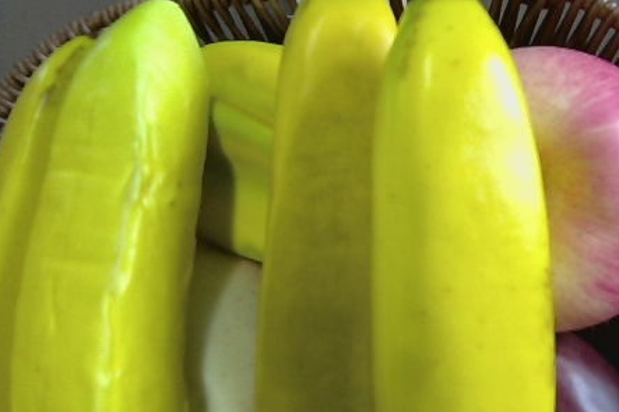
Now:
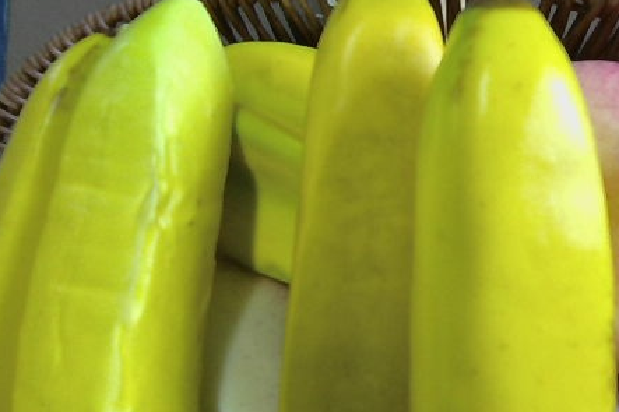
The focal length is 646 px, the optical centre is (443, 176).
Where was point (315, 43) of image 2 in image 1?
[283, 39]
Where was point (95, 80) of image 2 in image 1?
[81, 75]
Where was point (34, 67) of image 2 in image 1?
[21, 72]
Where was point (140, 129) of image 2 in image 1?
[123, 117]
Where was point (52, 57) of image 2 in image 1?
[38, 62]
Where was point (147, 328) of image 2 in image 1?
[133, 298]
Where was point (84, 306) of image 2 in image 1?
[75, 279]
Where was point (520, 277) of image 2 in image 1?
[462, 229]
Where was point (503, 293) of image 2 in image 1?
[448, 244]
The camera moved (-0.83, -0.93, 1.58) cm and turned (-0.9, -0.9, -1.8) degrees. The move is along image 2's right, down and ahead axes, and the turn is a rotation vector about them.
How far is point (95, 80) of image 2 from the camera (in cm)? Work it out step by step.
Same point in image 1: (81, 75)
Lens distortion: small
With the camera's turn undone = (81, 75) rotated by (0.9, 0.9, 1.8) degrees = (97, 54)
Disparity in y = 54 - 80 = -26 px
Pixels from centre = 54 - 176 = -122 px
Depth = (focal length × move down - pixels from centre × move ahead) / disparity = (646 × (-0.93) - (-122) × 1.58) / (-26) = (-600.78 - (-192.76)) / (-26) = -408.02 / (-26) = 15.7 cm
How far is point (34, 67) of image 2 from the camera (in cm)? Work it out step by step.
Same point in image 1: (21, 72)
Lens distortion: small
With the camera's turn undone = (21, 72) rotated by (0.9, 0.9, 1.8) degrees = (38, 50)
Disparity in y = 50 - 67 = -17 px
Pixels from centre = 50 - 176 = -126 px
Depth = (focal length × move down - pixels from centre × move ahead) / disparity = (646 × (-0.93) - (-126) × 1.58) / (-17) = (-600.78 - (-199.08)) / (-17) = -401.7 / (-17) = 23.6 cm
